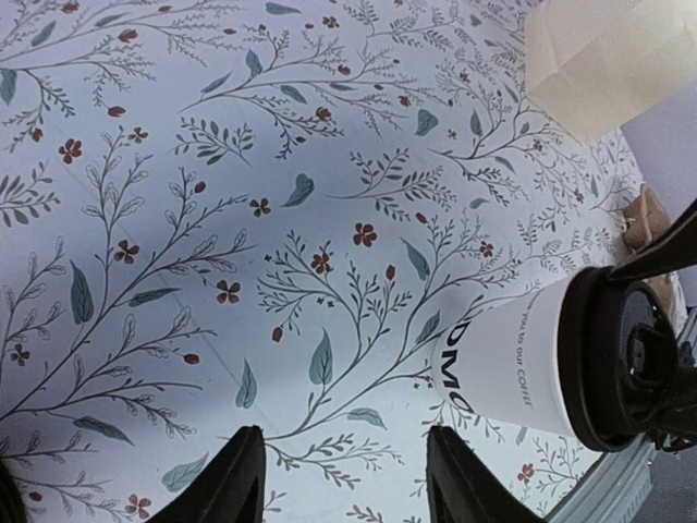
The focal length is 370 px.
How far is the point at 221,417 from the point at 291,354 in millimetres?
53

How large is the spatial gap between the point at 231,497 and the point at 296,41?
0.300 metres

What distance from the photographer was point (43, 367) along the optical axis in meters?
0.147

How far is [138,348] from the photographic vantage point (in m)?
0.171

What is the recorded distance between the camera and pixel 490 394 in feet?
0.562

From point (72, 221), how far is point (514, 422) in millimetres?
264

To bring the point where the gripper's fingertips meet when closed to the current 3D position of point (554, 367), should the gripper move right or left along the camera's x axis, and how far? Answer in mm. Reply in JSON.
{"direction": "right", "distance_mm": 84}

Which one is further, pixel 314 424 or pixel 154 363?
pixel 314 424

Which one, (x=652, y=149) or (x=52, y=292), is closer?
(x=52, y=292)

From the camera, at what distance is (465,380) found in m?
0.191

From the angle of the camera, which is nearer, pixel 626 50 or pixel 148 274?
pixel 148 274

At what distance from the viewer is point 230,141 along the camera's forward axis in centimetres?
22.1

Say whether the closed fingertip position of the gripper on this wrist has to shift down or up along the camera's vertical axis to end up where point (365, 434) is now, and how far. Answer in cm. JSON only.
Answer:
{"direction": "down", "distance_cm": 5.4}

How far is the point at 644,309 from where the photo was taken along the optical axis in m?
0.134

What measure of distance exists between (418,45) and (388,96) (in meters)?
0.093

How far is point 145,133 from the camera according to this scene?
0.201 m

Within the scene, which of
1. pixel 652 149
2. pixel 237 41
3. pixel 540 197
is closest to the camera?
pixel 237 41

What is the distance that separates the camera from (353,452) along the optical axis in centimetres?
19.7

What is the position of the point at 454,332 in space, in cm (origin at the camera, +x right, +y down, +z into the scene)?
(6.6, 4.7, 21.6)

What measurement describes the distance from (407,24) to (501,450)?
1.291 feet

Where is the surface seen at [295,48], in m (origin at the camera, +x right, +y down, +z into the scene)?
(-0.040, -0.165, 0.262)

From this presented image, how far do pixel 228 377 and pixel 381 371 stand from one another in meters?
0.091

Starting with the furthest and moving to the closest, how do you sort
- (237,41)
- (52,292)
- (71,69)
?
(237,41)
(71,69)
(52,292)

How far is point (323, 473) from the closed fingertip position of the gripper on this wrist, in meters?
0.119

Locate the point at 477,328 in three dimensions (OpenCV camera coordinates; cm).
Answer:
(7.2, 3.9, 19.1)

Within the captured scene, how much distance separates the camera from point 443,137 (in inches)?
11.46

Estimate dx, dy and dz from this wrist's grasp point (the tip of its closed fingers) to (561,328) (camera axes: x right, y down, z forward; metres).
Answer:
(0.087, -0.022, 0.038)
